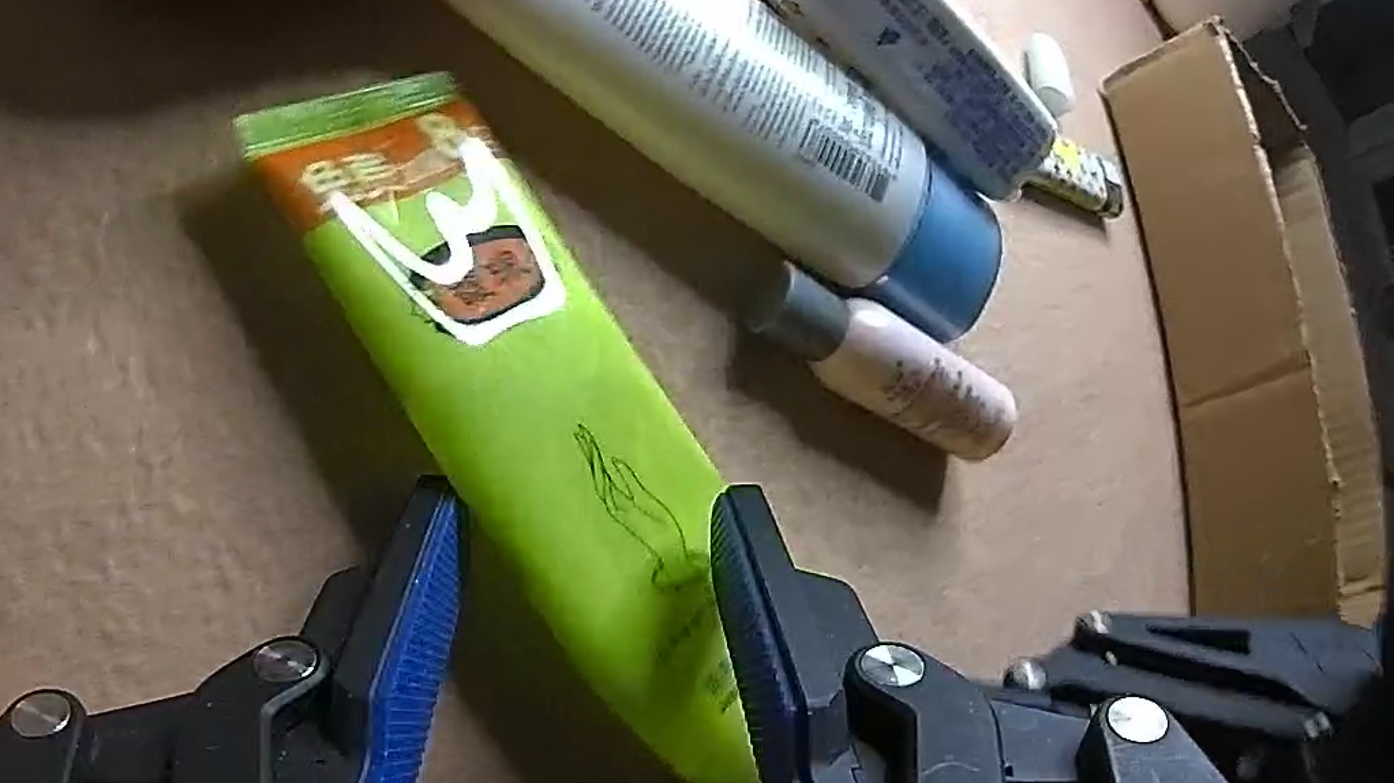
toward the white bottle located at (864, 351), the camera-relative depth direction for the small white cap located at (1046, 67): closer
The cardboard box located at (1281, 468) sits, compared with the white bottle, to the right in the photo.
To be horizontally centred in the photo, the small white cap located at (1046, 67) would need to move left.
